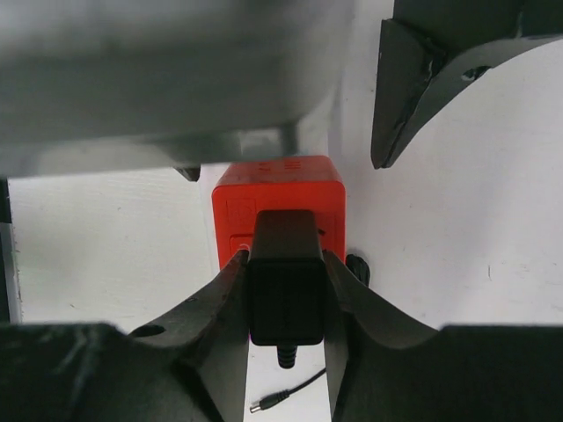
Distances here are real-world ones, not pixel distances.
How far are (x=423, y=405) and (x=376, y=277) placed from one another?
9.60 inches

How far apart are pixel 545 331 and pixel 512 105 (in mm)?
248

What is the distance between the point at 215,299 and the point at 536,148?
24.2cm

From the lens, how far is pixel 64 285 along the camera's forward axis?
28.9 centimetres

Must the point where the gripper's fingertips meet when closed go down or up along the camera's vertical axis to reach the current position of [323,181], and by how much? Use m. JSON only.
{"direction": "up", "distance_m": 0.029}

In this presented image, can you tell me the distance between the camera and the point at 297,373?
30.4cm

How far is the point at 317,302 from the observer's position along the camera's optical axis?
0.385ft

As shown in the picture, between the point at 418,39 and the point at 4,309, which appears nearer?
the point at 418,39

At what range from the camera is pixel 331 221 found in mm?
159

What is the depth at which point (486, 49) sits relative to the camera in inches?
3.64

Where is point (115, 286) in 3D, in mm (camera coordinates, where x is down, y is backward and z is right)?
(56, -286, -125)

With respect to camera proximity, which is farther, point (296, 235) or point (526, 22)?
point (296, 235)

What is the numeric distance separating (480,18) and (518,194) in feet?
0.667

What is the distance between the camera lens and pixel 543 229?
259 mm

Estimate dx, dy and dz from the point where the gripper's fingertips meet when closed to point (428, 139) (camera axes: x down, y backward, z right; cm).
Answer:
(-6.4, -9.3, 9.4)

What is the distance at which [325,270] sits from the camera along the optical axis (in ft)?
0.397

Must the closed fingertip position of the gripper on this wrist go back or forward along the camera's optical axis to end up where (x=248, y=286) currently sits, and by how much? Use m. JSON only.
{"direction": "back", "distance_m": 0.029}

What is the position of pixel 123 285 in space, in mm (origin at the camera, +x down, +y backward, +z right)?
(55, -285, -119)

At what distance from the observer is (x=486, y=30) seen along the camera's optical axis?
8.7 cm

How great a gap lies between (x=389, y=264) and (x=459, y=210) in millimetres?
61

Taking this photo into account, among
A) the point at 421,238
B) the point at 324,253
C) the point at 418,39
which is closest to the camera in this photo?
the point at 418,39

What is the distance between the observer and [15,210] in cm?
27.2

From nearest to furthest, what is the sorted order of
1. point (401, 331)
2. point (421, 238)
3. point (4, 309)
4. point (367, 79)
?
point (401, 331) < point (367, 79) < point (421, 238) < point (4, 309)

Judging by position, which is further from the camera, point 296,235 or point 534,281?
point 534,281

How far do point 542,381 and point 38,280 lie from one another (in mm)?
335

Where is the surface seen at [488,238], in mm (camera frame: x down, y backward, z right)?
(19, -263, 147)

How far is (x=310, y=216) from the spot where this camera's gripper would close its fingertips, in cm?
1.8
